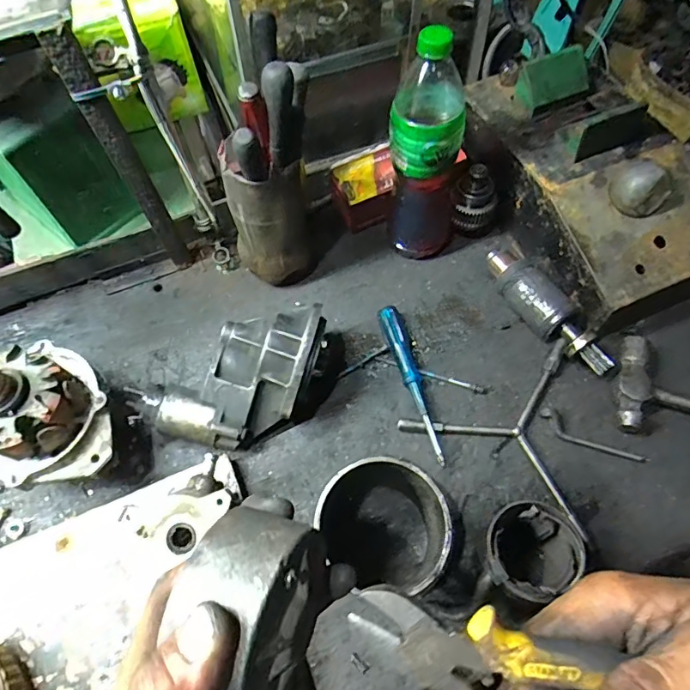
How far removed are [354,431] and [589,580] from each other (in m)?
0.36

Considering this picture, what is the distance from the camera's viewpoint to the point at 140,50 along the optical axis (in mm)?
429

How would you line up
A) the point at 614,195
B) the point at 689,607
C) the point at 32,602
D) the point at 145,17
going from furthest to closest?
the point at 145,17
the point at 614,195
the point at 32,602
the point at 689,607

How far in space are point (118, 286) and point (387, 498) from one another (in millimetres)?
446

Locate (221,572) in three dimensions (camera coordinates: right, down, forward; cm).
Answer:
(-4.7, 8.7, 19.0)

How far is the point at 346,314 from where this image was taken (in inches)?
24.70

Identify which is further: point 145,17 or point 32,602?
point 145,17

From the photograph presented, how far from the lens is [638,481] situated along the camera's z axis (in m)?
0.53

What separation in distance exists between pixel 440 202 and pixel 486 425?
0.919ft

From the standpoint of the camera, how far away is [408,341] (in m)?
0.60

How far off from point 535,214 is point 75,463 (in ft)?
1.86

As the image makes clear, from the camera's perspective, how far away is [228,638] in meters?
0.17

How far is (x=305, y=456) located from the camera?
548mm

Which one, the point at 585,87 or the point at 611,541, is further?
the point at 585,87

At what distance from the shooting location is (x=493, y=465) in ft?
1.76

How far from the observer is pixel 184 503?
1.430ft

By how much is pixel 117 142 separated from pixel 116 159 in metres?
0.02

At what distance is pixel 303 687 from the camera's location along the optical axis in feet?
0.77

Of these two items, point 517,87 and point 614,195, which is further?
point 517,87

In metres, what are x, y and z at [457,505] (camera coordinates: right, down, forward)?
(0.119, 0.169, 0.522)

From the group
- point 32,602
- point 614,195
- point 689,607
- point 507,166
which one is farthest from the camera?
point 507,166

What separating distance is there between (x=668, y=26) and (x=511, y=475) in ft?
5.30

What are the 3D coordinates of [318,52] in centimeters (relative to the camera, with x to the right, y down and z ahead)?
(-3.2, -35.8, 60.9)
